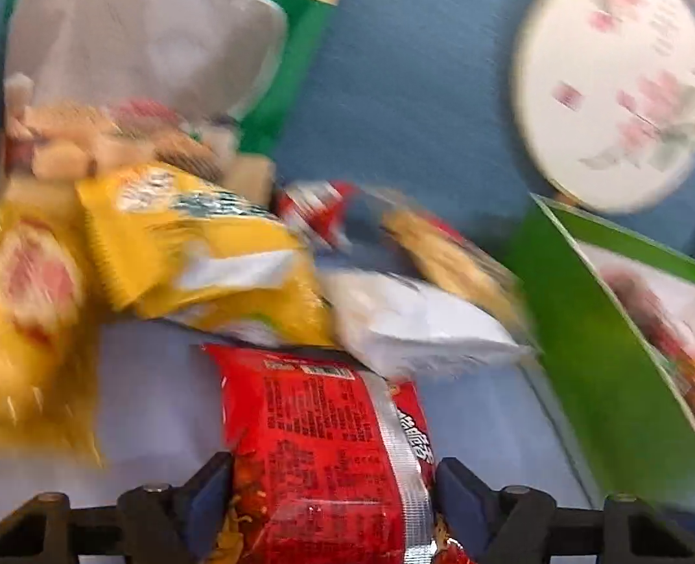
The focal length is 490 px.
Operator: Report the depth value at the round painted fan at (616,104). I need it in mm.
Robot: Close to 298 millimeters.
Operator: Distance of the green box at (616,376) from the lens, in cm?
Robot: Somewhere near 21 centimeters.
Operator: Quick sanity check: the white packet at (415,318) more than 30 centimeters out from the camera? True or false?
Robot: False
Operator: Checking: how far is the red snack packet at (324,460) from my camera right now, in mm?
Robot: The red snack packet at (324,460) sits about 130 millimeters away.
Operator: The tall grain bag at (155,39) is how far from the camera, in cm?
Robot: About 18 centimeters.
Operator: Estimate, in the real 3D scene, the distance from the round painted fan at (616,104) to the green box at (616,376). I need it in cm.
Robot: I'd say 21 centimeters.
